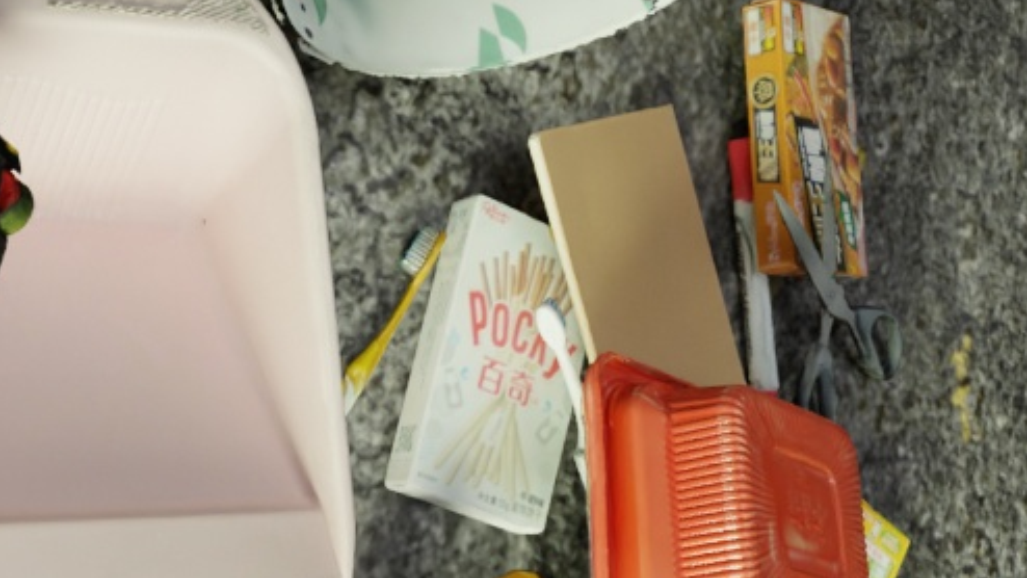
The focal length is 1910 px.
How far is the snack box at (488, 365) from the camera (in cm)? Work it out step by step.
Opposite edges: (527, 214), (459, 514)
Real span across the line of sight ≈ 15.7 cm
Apparent span = √((527 − 459)² + (514 − 214)²) = 308 px
Distance = focal length × real span ÷ apparent span = 1910 × 15.7 ÷ 308 = 97.4 cm
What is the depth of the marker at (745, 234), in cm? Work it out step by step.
Opposite edges: (740, 136), (764, 391)
Real span across the line of sight ≈ 14.3 cm
Apparent span = √((764 − 740)² + (391 − 136)²) = 256 px
Distance = focal length × real span ÷ apparent span = 1910 × 14.3 ÷ 256 = 106.7 cm
